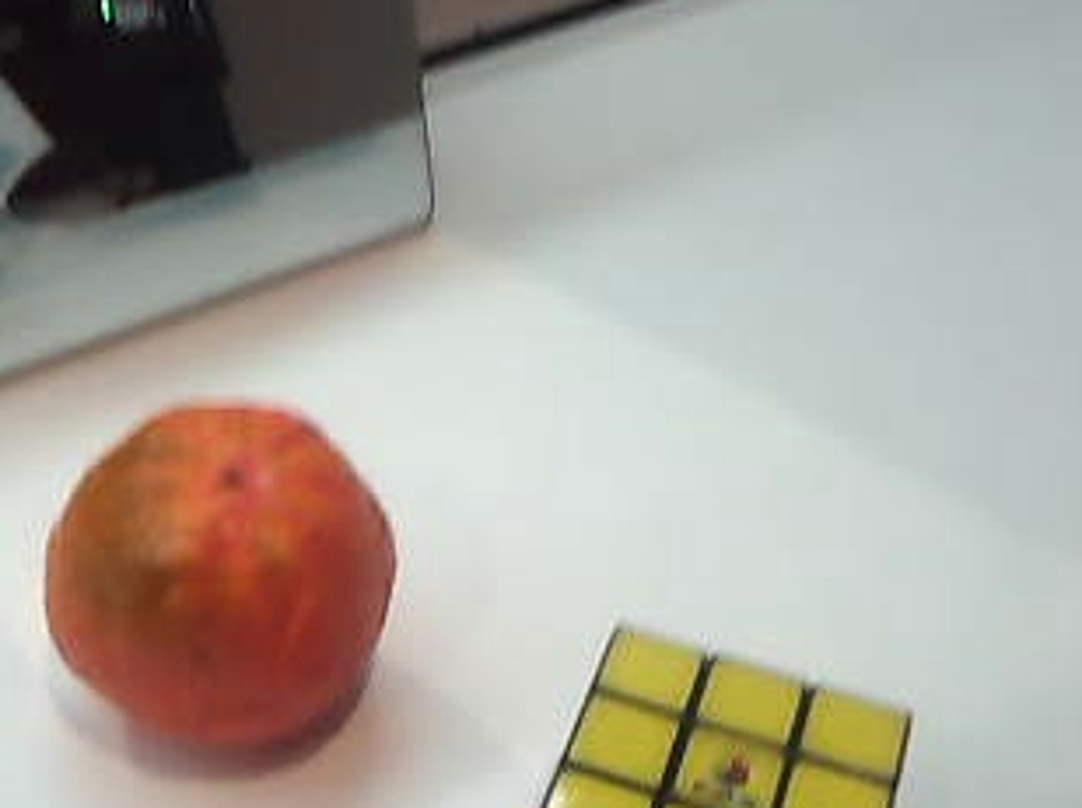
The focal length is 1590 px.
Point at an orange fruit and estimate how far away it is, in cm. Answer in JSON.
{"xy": [215, 582], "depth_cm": 30.8}
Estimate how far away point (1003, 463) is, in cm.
43.2
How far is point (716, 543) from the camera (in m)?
0.407
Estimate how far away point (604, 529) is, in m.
0.409
